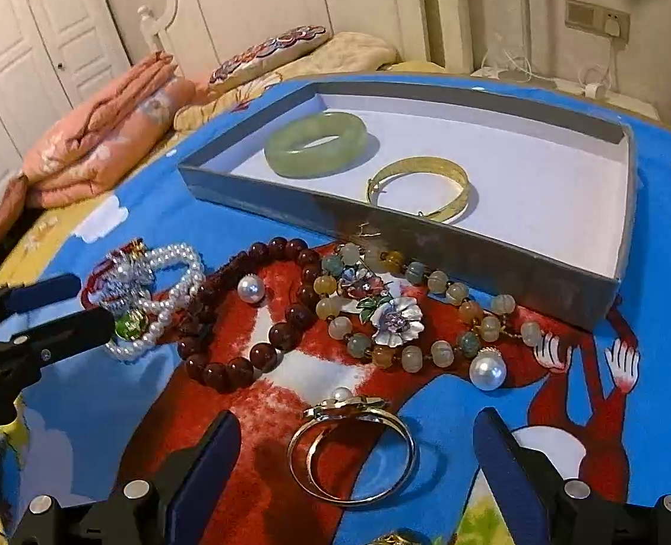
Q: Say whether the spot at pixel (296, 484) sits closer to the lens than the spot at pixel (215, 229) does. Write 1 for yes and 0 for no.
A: 1
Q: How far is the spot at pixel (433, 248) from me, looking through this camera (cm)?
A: 15.3
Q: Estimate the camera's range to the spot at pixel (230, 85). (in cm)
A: 91.5
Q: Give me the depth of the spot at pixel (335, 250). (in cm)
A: 19.1
